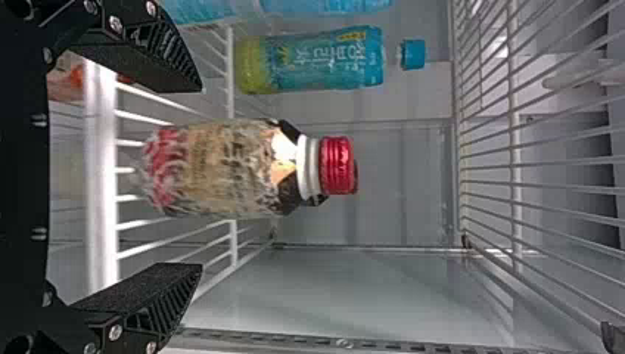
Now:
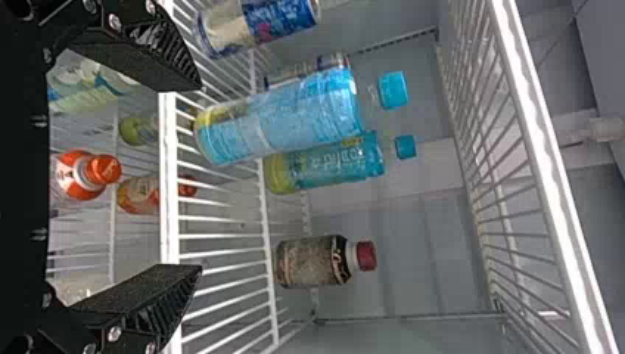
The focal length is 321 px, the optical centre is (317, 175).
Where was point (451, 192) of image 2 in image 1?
[437, 122]
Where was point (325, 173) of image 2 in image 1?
[311, 72]
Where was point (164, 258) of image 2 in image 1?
[92, 139]
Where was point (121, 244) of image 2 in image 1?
hidden
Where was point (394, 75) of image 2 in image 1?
out of view
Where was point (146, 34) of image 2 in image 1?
moved
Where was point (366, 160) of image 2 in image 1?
[366, 62]
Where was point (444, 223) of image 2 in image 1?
[423, 155]
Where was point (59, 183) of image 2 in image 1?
out of view
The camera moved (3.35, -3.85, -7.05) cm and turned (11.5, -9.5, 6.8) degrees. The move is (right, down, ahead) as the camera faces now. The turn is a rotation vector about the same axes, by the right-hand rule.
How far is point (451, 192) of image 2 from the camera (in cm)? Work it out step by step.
In image 1: (437, 122)
Lens distortion: small
With the camera's turn undone = (437, 122) rotated by (-11.5, 9.5, -6.8) degrees = (496, 167)
Parallax in x = 496 − 451 = 45 px
Pixels from centre = 496 − 317 = 179 px
Depth = (focal length × move right − pixels from centre × move ahead) ÷ parallax = (321 × 3.35 − 179 × (-7.05)) ÷ 45 = (1075.35 − (-1261.95)) ÷ 45 = 2337.3 ÷ 45 = 51.9 cm
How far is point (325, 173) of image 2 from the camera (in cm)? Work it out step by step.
In image 1: (311, 72)
Lens distortion: small
With the camera's turn undone = (311, 72) rotated by (-11.5, 9.5, -6.8) degrees = (356, 137)
Parallax in y = 137 − 173 = -36 px
Pixels from centre = 137 − 175 = -38 px
Depth = (focal length × move down − pixels from centre × move ahead) ÷ parallax = (321 × (-3.85) − (-38) × (-7.05)) ÷ (-36) = (-1235.85 − 267.9) ÷ (-36) = -1503.75 ÷ (-36) = 41.8 cm
